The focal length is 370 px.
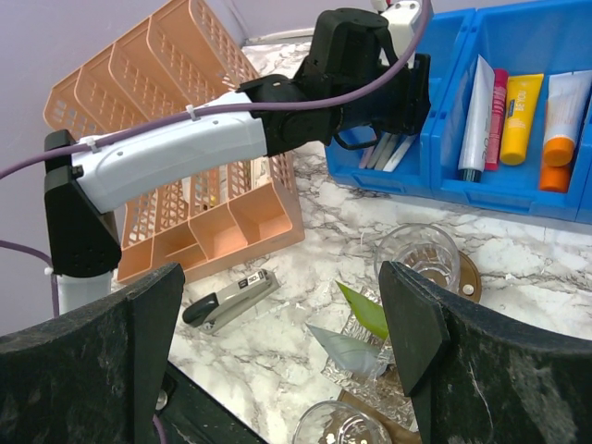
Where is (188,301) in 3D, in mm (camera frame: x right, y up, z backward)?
(-194, -137, -644)

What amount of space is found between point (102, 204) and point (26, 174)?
473 millimetres

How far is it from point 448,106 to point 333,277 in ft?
0.88

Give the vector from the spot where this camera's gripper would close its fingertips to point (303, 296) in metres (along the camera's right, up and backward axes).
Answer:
(0.016, -0.089, -0.389)

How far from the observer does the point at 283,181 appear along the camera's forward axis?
594mm

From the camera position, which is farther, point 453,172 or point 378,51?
point 453,172

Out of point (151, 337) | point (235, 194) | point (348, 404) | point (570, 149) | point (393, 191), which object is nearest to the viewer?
point (151, 337)

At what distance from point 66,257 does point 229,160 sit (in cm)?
18.6

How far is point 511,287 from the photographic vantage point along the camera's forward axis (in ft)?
1.36

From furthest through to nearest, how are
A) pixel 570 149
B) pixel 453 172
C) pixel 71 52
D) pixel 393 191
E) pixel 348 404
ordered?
pixel 71 52, pixel 393 191, pixel 453 172, pixel 570 149, pixel 348 404

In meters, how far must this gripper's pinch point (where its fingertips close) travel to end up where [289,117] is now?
0.24

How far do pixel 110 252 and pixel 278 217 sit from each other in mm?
301

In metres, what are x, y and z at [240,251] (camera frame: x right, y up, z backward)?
(-0.092, -0.044, -0.582)

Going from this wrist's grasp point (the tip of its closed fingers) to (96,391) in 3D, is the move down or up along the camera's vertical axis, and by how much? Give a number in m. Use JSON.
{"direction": "down", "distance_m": 0.020}

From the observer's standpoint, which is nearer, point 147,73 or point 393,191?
point 393,191

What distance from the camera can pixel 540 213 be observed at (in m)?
0.40

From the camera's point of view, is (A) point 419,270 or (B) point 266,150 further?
(A) point 419,270

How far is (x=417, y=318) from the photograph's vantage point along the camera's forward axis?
10.6 centimetres

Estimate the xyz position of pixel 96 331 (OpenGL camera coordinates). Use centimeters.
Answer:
(-4.6, -2.5, -8.3)

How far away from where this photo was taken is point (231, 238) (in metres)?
0.63

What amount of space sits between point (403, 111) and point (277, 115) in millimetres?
186

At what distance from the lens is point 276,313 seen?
1.798ft

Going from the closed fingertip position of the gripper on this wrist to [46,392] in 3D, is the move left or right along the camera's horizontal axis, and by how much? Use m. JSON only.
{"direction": "left", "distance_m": 0.039}

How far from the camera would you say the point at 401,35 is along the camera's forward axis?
391 millimetres

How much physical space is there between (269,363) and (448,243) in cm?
30.5

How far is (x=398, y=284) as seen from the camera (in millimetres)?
124

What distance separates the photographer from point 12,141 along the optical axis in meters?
0.65
